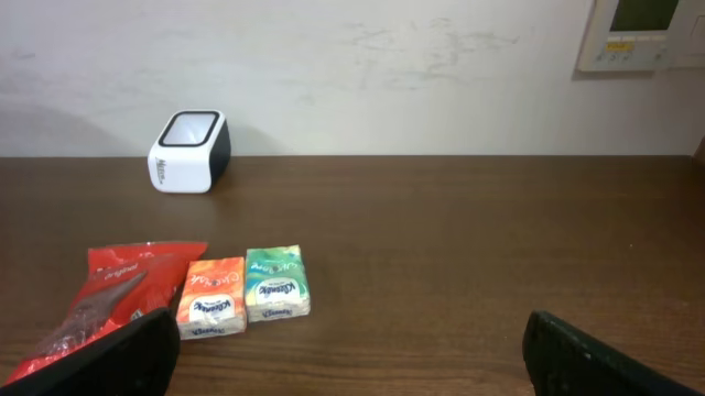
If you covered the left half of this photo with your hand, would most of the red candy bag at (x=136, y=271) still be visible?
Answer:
No
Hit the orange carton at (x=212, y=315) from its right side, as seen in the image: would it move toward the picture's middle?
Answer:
No
